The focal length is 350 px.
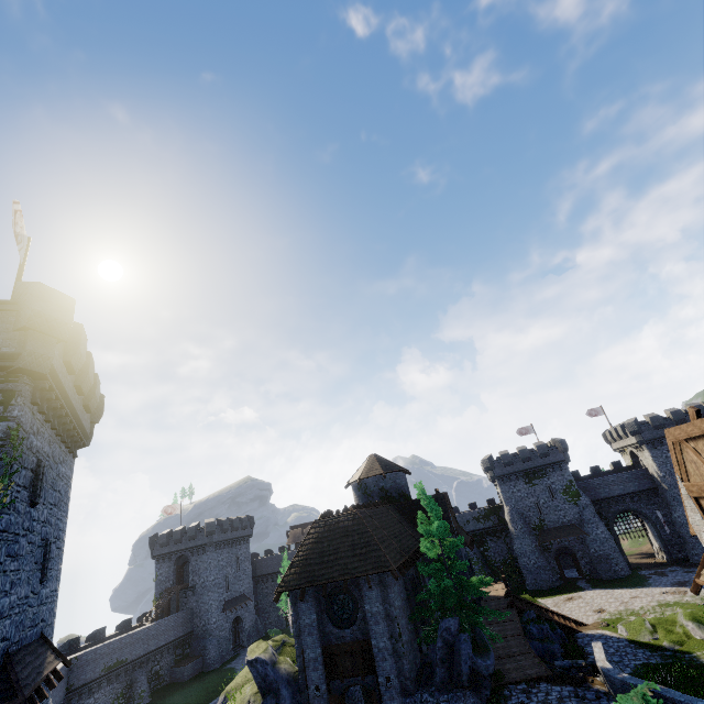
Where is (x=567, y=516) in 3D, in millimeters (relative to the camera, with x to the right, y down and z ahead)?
(29115, 22264, 47656)

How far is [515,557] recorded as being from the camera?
50.4m

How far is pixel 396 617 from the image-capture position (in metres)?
18.1

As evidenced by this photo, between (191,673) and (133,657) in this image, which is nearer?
(133,657)

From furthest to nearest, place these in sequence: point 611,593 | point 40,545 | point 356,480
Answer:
point 611,593, point 356,480, point 40,545

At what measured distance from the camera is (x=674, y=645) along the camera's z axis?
20781 millimetres

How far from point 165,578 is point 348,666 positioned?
4573 cm

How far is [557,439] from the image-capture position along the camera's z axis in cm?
5044

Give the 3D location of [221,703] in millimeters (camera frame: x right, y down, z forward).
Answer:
(-8442, 22761, 22797)

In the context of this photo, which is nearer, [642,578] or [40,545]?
[40,545]

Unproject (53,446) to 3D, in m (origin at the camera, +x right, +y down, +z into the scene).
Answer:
(-12.87, 4.05, 15.17)

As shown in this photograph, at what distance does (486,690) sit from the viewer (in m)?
16.1

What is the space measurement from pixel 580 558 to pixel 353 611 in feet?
136

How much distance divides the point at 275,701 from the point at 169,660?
37.2 metres

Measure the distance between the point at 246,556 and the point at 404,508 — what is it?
128 feet

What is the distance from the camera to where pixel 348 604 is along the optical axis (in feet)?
63.4

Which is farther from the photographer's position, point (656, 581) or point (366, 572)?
point (656, 581)

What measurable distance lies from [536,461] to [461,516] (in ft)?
45.8

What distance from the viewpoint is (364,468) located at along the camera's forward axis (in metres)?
34.2

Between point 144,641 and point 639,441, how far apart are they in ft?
220

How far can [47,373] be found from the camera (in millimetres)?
12406

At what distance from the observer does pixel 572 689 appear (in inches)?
620

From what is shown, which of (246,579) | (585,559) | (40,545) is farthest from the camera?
(246,579)
